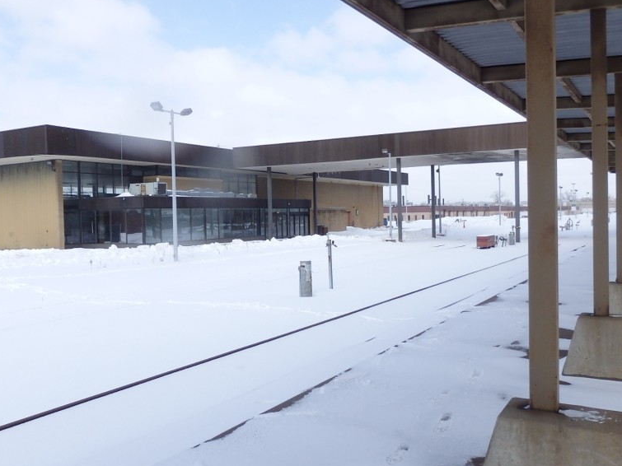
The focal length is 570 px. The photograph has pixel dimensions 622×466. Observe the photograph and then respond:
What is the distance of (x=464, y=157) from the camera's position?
4164 cm

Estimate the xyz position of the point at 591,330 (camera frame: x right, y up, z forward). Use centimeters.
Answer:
(364, -126, 746)

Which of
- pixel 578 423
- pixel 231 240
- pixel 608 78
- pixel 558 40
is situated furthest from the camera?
pixel 231 240

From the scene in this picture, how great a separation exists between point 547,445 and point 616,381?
3.59 meters

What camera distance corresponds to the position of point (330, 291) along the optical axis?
15612 millimetres

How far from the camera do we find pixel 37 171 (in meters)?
36.3

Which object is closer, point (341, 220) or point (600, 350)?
point (600, 350)

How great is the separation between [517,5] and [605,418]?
211 inches

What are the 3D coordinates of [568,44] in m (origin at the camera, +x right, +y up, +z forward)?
(4.31, 3.17, 9.60)

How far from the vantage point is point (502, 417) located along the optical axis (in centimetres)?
411

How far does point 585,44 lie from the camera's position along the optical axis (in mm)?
9642

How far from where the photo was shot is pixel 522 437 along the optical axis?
13.0ft

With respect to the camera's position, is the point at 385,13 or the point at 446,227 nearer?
the point at 385,13

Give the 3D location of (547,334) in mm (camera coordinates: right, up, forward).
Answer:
(1679, -722, 4087)

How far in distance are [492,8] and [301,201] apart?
42169 mm

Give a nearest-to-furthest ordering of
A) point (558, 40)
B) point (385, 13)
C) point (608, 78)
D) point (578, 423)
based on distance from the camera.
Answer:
point (578, 423)
point (385, 13)
point (558, 40)
point (608, 78)

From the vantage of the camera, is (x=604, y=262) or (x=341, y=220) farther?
(x=341, y=220)

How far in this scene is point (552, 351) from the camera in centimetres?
411

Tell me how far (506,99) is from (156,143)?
29910 mm

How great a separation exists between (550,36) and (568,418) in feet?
8.76

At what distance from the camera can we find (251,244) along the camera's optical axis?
119ft

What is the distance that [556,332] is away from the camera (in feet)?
13.2

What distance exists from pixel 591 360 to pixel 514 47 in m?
5.25
